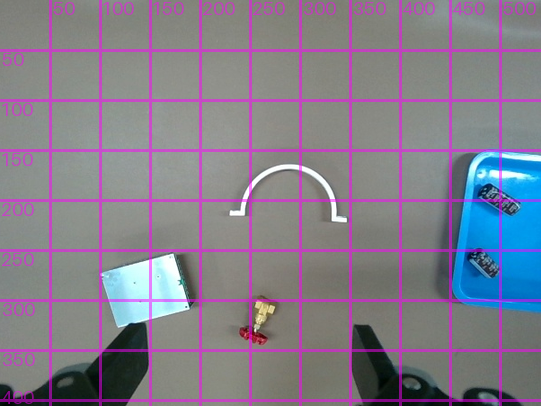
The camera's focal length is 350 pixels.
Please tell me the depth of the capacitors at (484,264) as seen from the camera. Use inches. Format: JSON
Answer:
{"value_in": 22.8}
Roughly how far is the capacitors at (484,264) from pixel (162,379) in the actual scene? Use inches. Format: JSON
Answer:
{"value_in": 23.7}
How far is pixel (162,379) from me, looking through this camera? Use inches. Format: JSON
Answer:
{"value_in": 24.6}
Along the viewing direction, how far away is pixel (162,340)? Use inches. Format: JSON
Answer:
{"value_in": 24.5}
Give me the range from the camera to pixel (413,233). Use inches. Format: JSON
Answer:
{"value_in": 24.0}
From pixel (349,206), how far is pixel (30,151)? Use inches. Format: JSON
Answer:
{"value_in": 22.3}
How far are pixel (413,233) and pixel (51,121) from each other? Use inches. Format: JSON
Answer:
{"value_in": 26.1}
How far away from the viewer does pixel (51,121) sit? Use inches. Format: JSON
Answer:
{"value_in": 23.8}
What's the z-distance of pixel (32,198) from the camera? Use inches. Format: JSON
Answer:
{"value_in": 24.1}
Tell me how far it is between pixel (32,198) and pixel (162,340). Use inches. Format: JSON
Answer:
{"value_in": 13.4}
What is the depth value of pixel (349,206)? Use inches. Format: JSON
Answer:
{"value_in": 24.0}
